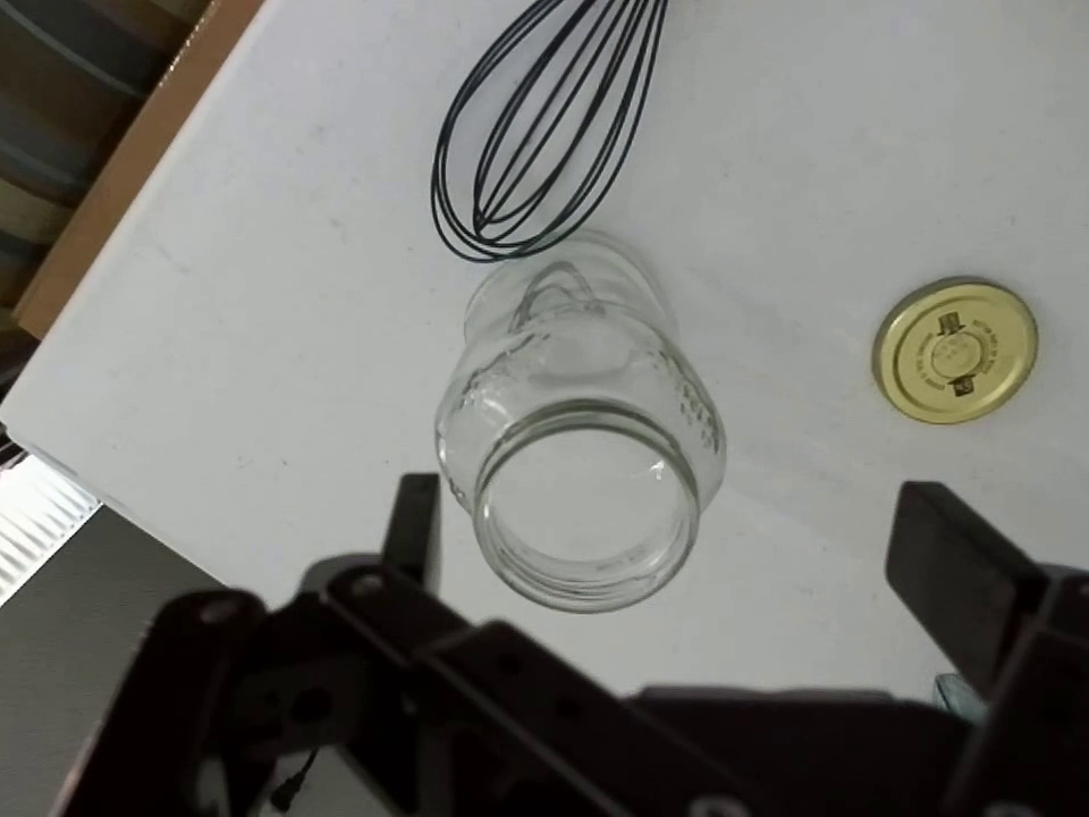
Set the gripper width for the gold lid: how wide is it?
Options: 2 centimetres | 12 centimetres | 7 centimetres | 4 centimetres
7 centimetres
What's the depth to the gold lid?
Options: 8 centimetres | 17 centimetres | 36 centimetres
36 centimetres
